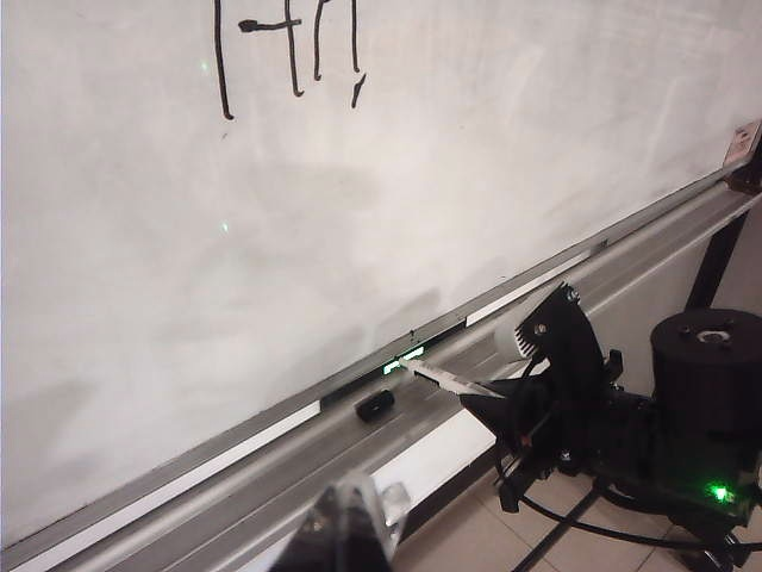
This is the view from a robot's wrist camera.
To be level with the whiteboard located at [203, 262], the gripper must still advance 21.9 centimetres.
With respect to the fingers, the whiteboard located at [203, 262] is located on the left.
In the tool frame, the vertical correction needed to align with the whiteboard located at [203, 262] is 6.2 centimetres down.
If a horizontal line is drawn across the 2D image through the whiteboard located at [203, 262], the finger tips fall below it.
